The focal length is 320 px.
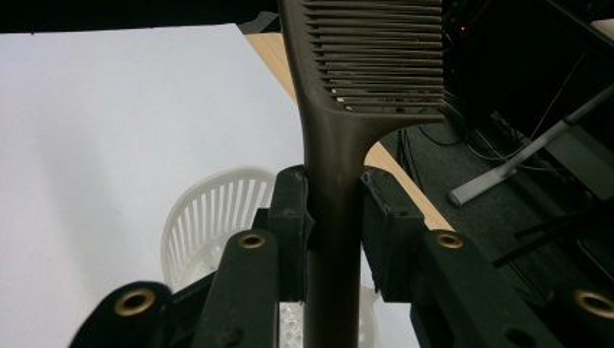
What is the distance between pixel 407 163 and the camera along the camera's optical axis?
132.8cm

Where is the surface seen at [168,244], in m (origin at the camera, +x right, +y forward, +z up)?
(-0.077, 0.175, -0.039)

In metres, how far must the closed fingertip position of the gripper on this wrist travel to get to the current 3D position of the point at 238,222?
0.16

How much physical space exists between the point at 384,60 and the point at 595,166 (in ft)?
4.75

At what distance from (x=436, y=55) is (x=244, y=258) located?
81mm

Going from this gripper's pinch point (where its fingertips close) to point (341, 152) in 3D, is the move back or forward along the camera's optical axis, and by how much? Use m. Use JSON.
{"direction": "back", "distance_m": 0.022}

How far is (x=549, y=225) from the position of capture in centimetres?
105.8

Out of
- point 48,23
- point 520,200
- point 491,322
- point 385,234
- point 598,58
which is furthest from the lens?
point 520,200

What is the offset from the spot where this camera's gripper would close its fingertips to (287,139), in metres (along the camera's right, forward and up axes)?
(-0.031, 0.252, 0.045)

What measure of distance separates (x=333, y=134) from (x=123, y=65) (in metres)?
0.36

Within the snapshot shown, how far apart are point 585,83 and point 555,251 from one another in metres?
0.66

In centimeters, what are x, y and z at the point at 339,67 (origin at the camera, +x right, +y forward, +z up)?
(1.0, 9.3, 3.1)

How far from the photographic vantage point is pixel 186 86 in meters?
0.37

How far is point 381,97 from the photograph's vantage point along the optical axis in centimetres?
9.3

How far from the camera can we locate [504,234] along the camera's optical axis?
124.7 cm

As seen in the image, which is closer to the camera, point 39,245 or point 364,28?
point 364,28

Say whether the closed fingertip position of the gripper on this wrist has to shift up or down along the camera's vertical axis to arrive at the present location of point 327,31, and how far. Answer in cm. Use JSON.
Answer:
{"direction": "up", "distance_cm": 4.8}

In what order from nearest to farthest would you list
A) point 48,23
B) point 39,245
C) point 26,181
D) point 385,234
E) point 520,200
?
point 385,234 → point 39,245 → point 26,181 → point 48,23 → point 520,200

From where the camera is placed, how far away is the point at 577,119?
1.12 meters

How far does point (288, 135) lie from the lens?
370mm

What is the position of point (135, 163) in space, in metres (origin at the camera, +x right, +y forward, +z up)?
(-0.159, 0.292, 0.010)

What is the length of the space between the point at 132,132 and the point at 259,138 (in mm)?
128

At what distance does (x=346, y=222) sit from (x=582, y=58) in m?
1.57

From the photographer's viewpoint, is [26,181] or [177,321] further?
[26,181]

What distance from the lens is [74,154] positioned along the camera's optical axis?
280 mm

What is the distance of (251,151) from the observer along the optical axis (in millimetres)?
339
